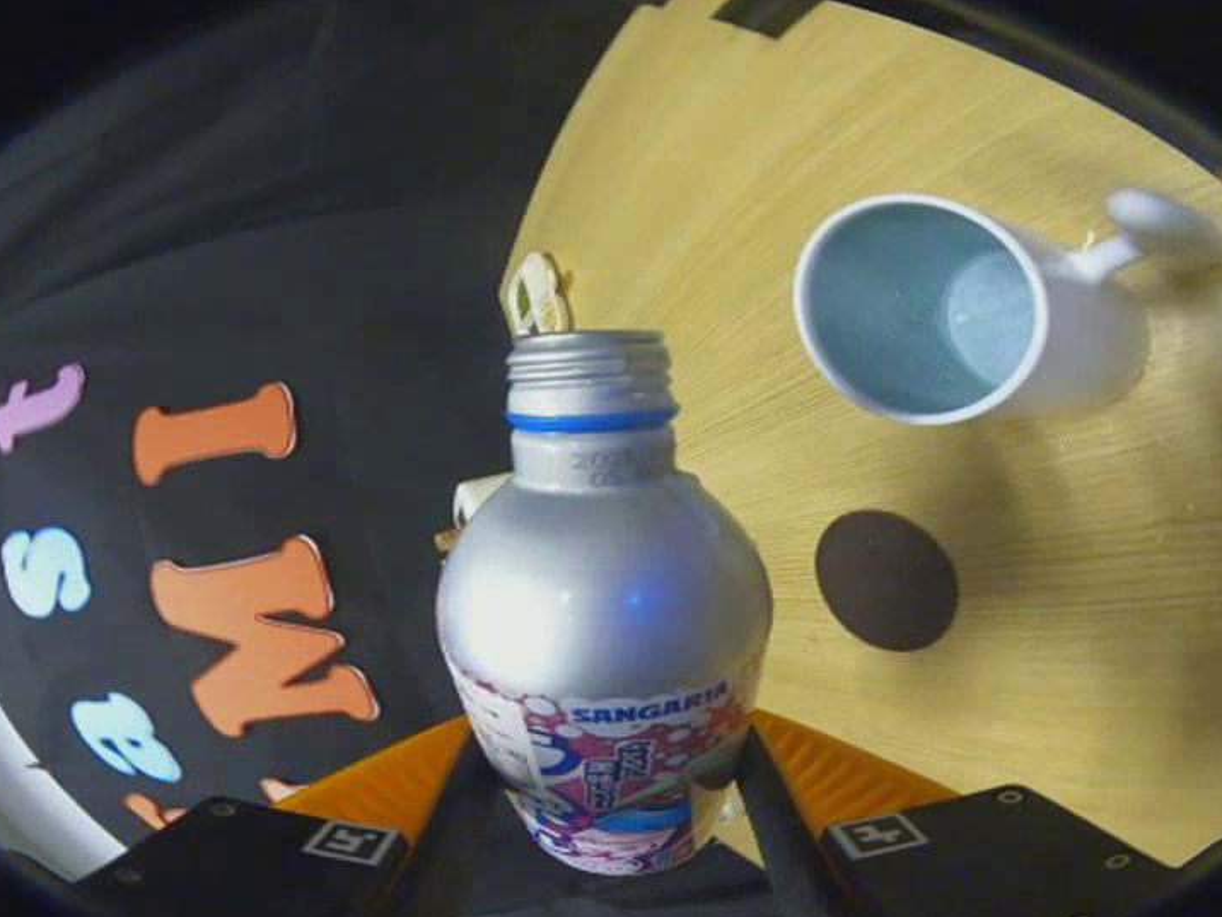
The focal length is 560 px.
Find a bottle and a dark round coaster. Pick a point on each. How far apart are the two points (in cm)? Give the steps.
Bottle: pixel (601, 584), depth: about 8.5 cm
Dark round coaster: pixel (890, 584), depth: about 20.8 cm
Difference in the image plane: about 12.3 cm
Depth difference = 20.8 - 8.5 = 12.3 cm
Total distance = sqrt(difference in the image plane^2 + depth difference^2) = sqrt(12.3^2 + 12.3^2) = 17.4 cm
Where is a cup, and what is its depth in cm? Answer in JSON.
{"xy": [965, 320], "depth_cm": 13.3}
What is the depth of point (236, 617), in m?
0.579
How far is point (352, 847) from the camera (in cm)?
6.9
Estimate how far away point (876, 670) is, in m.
0.223
